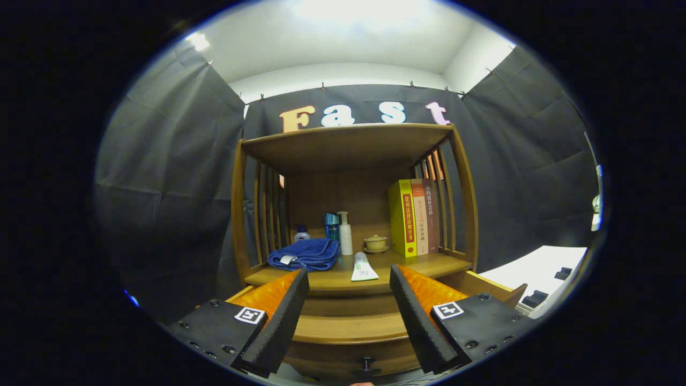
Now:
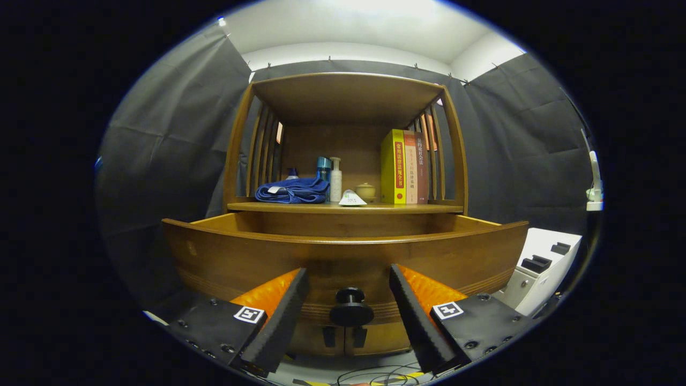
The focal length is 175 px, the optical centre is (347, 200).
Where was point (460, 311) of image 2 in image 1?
on the gripper
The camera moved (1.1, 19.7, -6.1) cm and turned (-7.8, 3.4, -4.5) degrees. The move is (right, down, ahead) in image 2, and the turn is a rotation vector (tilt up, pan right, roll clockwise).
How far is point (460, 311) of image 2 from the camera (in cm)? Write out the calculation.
Same point in image 1: it moves with the camera, so can't triangulate
Estimated depth: about 5.4 cm
